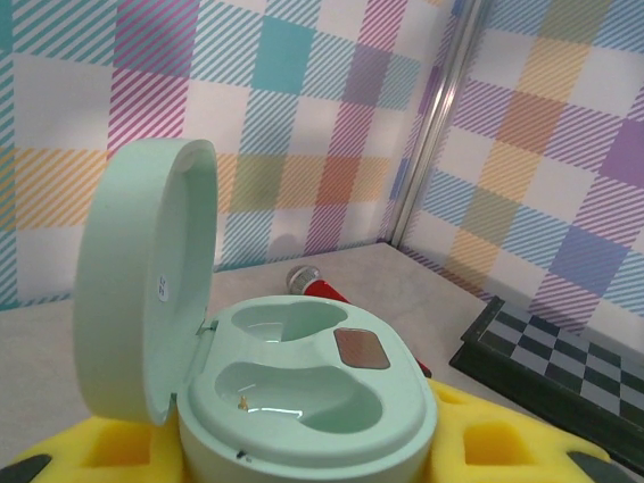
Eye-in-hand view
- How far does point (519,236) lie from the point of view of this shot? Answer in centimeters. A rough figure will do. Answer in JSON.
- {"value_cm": 80}
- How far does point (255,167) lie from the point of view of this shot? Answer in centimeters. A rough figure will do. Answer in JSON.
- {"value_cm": 63}
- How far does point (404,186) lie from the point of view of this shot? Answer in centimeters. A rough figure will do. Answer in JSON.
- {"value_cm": 92}
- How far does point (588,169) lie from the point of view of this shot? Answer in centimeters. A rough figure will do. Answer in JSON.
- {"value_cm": 72}
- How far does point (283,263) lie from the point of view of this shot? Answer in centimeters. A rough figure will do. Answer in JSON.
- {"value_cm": 72}
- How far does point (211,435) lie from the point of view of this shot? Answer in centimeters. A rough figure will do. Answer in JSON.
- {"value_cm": 6}
